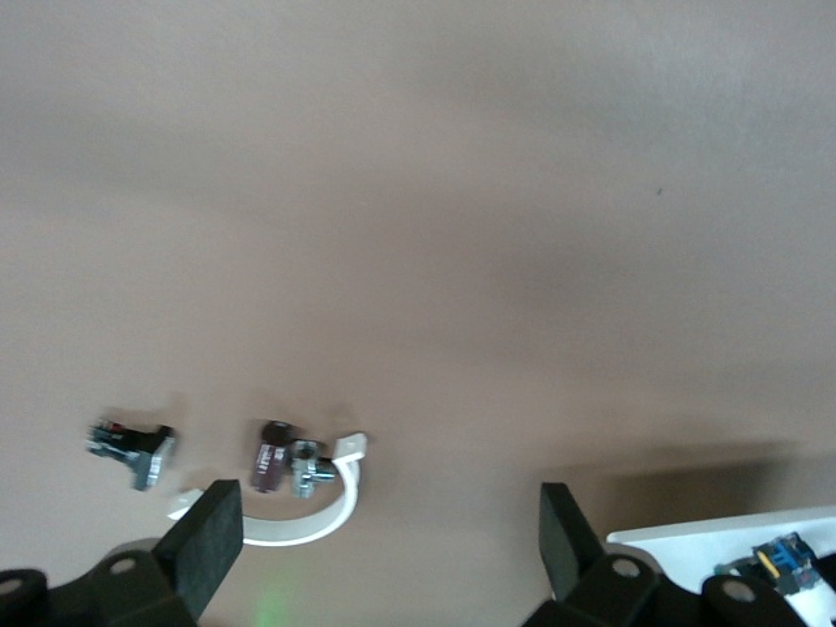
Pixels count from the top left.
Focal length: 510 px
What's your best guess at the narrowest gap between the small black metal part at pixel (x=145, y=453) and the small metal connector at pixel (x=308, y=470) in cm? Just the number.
10.1
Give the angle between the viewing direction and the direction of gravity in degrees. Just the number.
31
